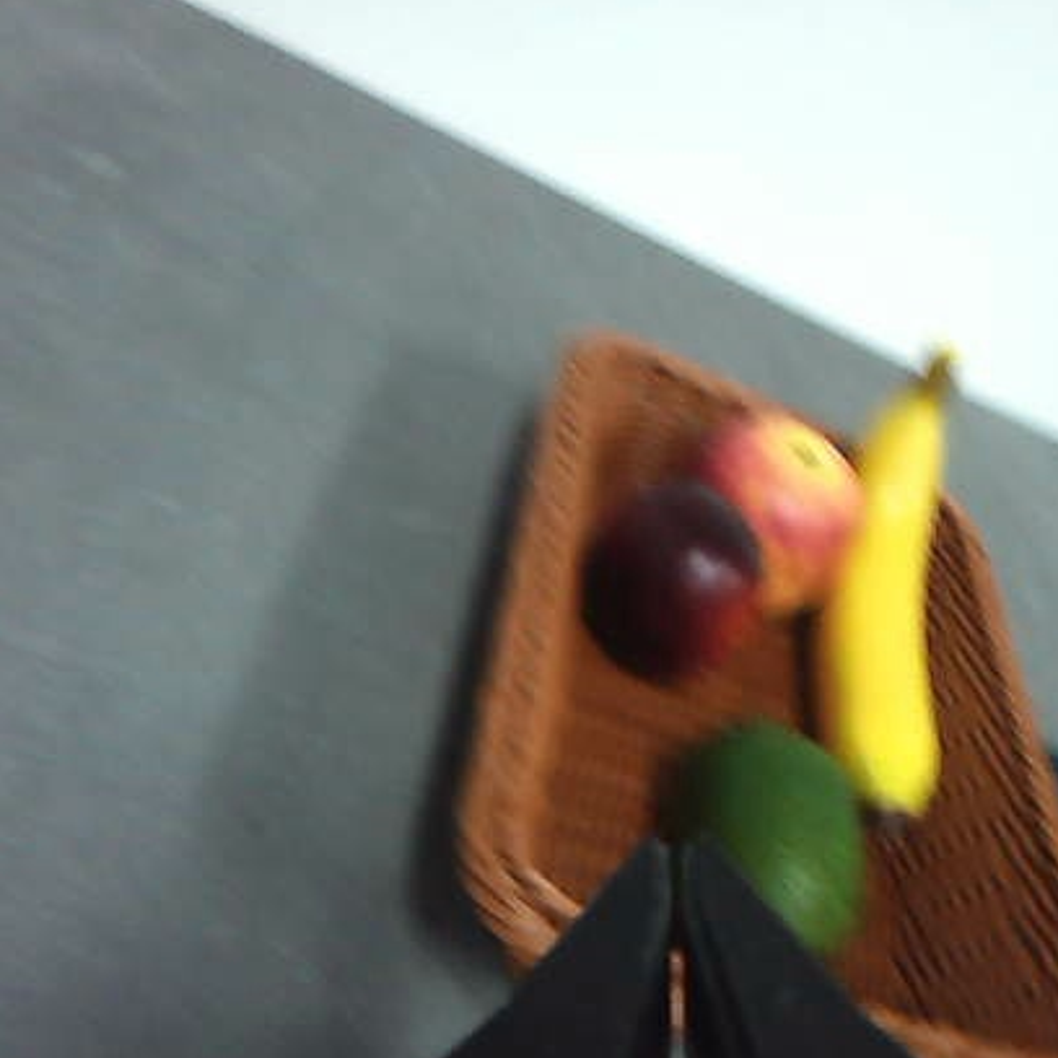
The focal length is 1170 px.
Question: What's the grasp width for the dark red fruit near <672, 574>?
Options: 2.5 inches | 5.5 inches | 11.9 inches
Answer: 2.5 inches

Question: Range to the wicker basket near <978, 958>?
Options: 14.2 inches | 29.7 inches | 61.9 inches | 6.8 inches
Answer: 14.2 inches

